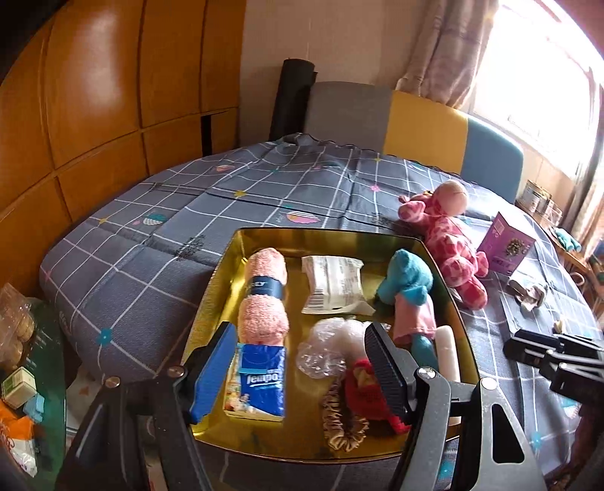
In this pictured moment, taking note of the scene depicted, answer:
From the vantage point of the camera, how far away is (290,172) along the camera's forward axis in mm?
641

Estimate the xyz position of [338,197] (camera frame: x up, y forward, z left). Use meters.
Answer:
(0.153, 0.516, -0.089)

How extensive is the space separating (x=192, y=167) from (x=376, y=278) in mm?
670

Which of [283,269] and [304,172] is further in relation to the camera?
[304,172]

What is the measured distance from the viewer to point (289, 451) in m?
0.155

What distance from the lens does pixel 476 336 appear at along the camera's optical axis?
249mm

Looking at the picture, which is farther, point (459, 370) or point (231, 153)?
point (231, 153)

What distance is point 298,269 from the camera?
326 millimetres

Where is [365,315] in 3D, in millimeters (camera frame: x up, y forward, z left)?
(-60, 261, -76)

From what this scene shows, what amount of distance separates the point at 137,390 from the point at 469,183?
3.634ft

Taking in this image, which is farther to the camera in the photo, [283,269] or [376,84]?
[376,84]

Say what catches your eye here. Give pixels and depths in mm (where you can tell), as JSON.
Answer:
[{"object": "blue-and-pink plush", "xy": [407, 290], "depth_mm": 231}, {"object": "gold tin", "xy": [324, 232], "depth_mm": 326}, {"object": "purple box", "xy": [506, 245]}, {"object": "bed cover", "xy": [151, 264], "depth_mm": 321}, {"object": "crumpled wrapper", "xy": [529, 294]}, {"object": "rolled pink towel", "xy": [264, 294], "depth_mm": 249}]

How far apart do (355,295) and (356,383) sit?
110mm

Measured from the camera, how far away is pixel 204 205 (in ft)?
1.542

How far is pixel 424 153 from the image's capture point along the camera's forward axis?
820 mm

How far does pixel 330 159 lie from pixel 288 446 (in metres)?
0.790

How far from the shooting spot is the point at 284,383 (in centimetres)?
20.4

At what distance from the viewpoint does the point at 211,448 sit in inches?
6.13
